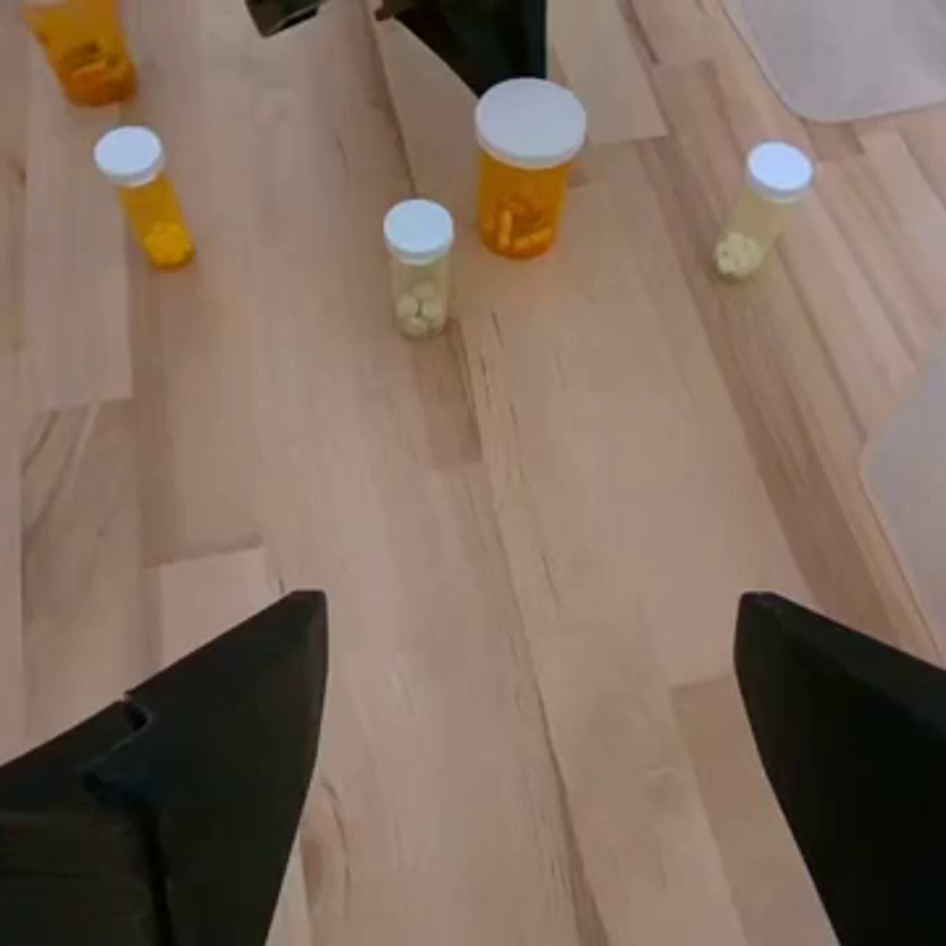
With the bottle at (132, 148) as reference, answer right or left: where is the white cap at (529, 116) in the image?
Right.
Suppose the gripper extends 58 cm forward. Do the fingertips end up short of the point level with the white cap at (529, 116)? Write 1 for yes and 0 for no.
0
